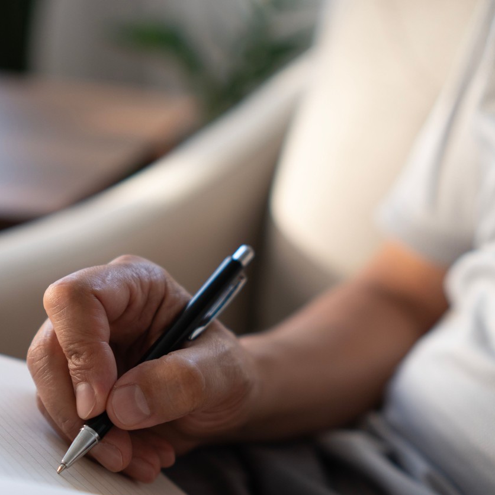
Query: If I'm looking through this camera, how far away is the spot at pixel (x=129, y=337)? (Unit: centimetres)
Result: 42cm
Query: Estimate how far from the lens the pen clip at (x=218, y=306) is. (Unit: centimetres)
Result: 41cm
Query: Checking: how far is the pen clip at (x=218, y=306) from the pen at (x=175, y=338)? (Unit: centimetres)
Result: 3cm
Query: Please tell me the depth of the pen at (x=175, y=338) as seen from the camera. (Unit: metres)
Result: 0.40m
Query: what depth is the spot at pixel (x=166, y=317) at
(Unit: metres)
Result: 0.42m
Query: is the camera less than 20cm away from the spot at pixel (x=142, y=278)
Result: no
